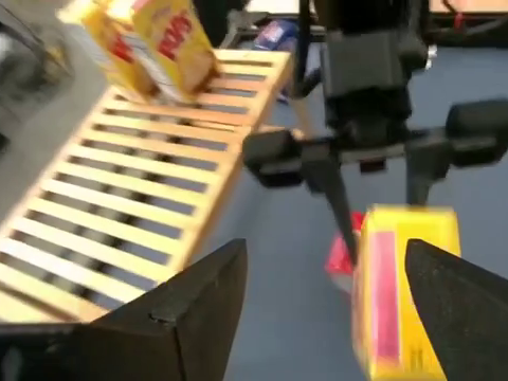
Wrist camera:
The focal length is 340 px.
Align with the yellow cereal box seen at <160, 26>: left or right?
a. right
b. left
b
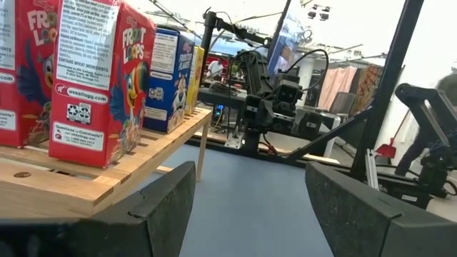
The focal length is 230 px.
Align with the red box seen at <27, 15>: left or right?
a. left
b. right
a
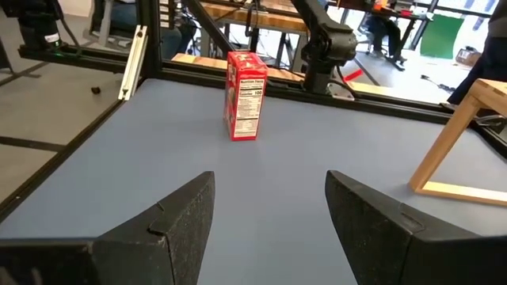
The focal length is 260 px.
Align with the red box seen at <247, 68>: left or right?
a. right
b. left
b
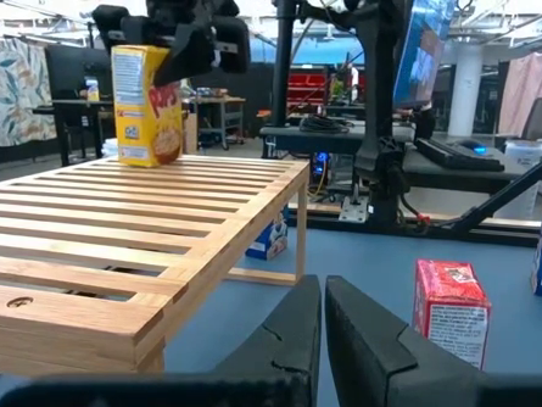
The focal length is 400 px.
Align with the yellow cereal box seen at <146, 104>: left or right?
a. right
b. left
b
